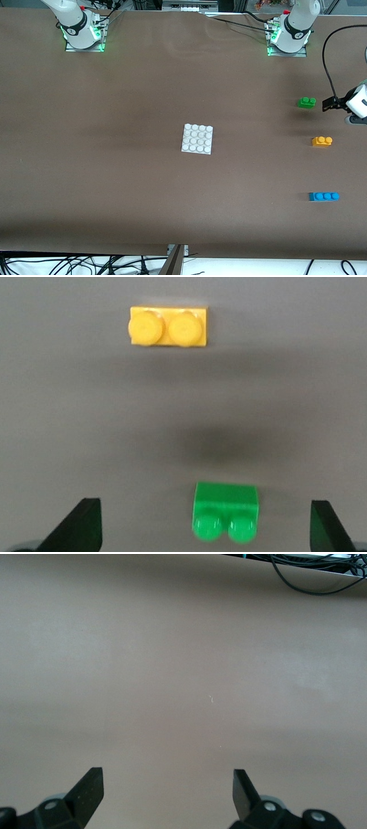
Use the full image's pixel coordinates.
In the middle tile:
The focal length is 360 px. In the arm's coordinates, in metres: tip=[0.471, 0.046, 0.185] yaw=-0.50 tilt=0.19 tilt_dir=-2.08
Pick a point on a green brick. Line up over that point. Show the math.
Green brick: at (225, 512)
Going straight down, the gripper lands at: (219, 384)
Error right in the picture ≈ 0.003 m
Error up in the picture ≈ -0.114 m
Picture right, in the arm's axes = (cos(yaw), sin(yaw)) = (cos(-0.50), sin(-0.50)) = (0.878, -0.479)
Picture up, in the arm's axes = (-sin(yaw), cos(yaw)) = (0.479, 0.878)
Move = error right * picture right + error up * picture up = 0.003 * (0.878, -0.479) + (-0.114) * (0.479, 0.878) = (-0.052, -0.102) m
Target = tip + move = (0.471, 0.046) + (-0.052, -0.102) = (0.419, -0.056) m
Length of the move = sqrt((-0.052)^2 + (-0.102)^2) = 0.114 m
Lined up to begin with (within 0.02 m)? 0.114 >= 0.02, so no
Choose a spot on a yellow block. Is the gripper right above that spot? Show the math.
Yellow block: at (168, 326)
Going straight down, the gripper lands at: (219, 384)
Error right in the picture ≈ -0.039 m
Error up in the picture ≈ 0.062 m
Picture right, in the arm's axes = (cos(yaw), sin(yaw)) = (cos(-0.50), sin(-0.50)) = (0.878, -0.479)
Picture up, in the arm's axes = (-sin(yaw), cos(yaw)) = (0.479, 0.878)
Move = error right * picture right + error up * picture up = -0.039 * (0.878, -0.479) + 0.062 * (0.479, 0.878) = (-0.005, 0.073) m
Target = tip + move = (0.471, 0.046) + (-0.005, 0.073) = (0.466, 0.119) m
Length of the move = sqrt((-0.005)^2 + 0.073^2) = 0.073 m
Lined up (within 0.02 m)? 0.073 >= 0.02, so no
